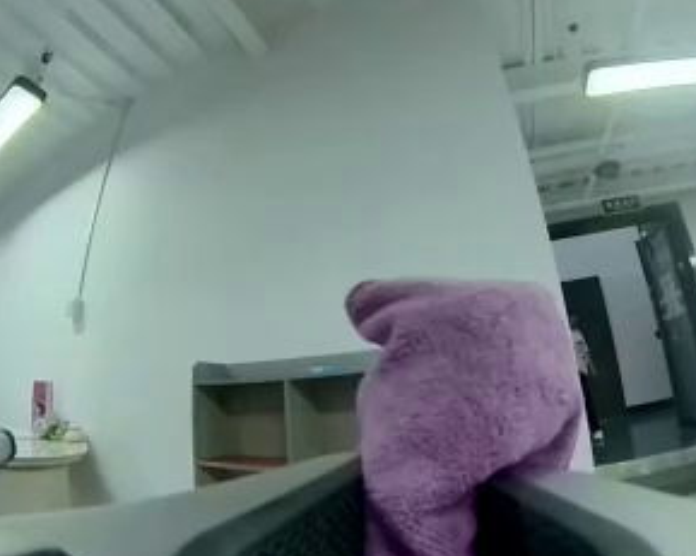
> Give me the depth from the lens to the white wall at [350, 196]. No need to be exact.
110 centimetres
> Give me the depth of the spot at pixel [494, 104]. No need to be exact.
98 centimetres
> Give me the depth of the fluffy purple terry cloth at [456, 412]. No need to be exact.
8 centimetres
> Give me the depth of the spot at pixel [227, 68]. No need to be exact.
166 centimetres
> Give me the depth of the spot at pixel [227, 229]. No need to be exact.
129 centimetres
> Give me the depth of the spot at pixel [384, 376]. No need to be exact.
10 centimetres
